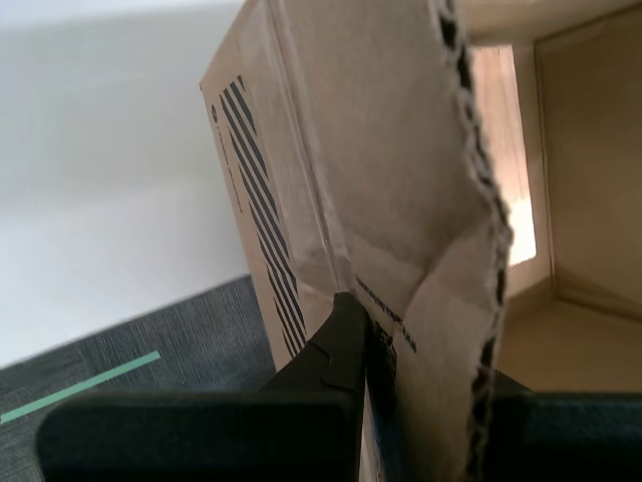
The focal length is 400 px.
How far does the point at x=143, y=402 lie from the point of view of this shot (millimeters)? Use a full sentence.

Along the camera's viewing axis, the point at x=143, y=402 is 33 millimetres out.

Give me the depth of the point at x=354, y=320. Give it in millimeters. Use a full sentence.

The point at x=354, y=320 has a depth from the camera of 83 millimetres.

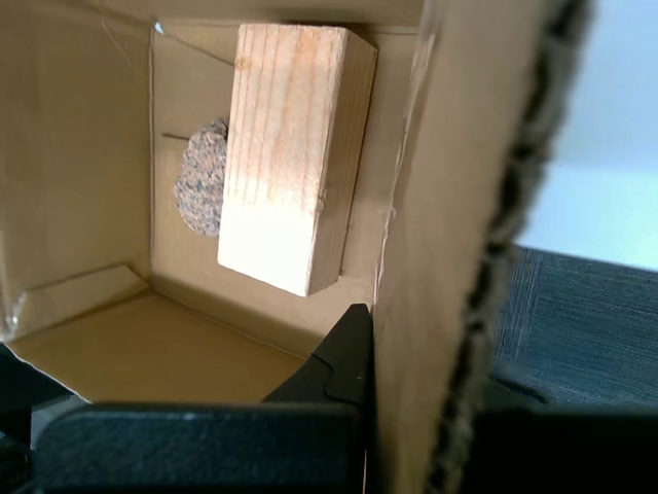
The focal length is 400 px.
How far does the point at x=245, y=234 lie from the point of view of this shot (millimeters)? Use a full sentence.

Along the camera's viewing axis, the point at x=245, y=234 is 214 millimetres out.

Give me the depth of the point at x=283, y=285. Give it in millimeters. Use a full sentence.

The point at x=283, y=285 has a depth from the camera of 210 millimetres.

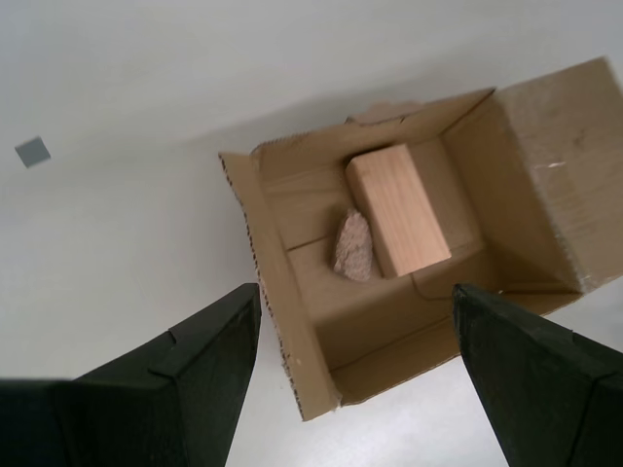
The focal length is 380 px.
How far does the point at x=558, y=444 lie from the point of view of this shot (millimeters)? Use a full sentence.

Along the camera's viewing axis, the point at x=558, y=444 is 65 millimetres out.

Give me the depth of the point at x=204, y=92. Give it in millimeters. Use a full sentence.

The point at x=204, y=92 has a depth from the camera of 387 millimetres.

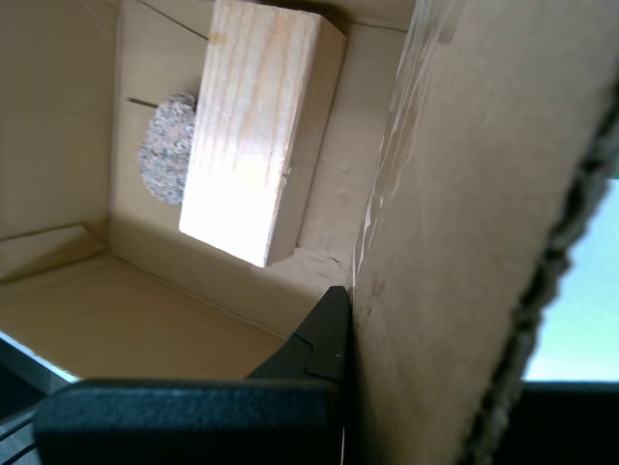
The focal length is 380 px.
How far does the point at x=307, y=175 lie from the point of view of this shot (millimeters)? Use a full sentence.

Along the camera's viewing axis, the point at x=307, y=175 is 211 millimetres out.

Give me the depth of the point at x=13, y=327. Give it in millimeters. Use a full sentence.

The point at x=13, y=327 has a depth from the camera of 212 millimetres.

